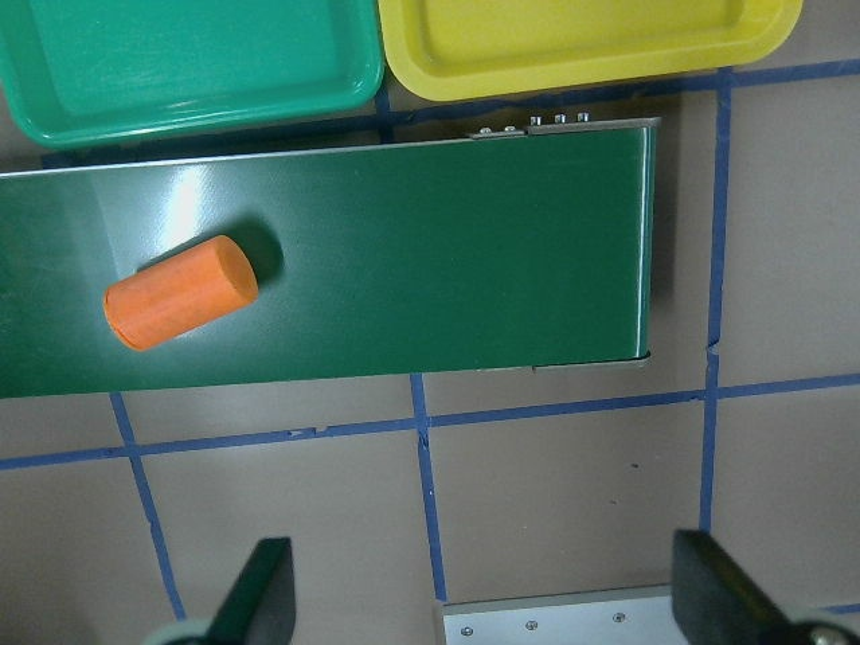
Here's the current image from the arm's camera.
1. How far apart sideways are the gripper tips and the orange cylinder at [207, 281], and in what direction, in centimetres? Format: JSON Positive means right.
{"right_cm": -14.9}
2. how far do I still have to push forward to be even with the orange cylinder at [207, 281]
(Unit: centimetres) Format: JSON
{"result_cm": 22.5}
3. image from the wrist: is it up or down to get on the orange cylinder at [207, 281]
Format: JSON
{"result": "up"}
